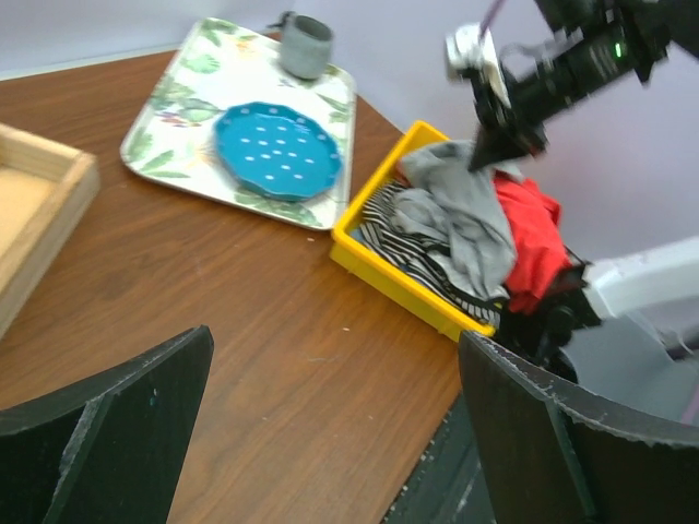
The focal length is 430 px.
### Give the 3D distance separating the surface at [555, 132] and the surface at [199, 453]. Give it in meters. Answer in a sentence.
The distance from the surface at [555, 132] to the surface at [199, 453] is 0.738 m.

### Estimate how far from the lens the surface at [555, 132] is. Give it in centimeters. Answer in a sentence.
In camera coordinates, the surface at [555, 132] has a depth of 74.9 cm.

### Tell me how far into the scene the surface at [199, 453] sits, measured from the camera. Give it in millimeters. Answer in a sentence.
Seen from the camera, the surface at [199, 453] lies at a depth of 396 mm.

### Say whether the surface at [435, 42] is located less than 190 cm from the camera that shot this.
Yes.

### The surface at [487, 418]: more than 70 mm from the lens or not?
Yes.

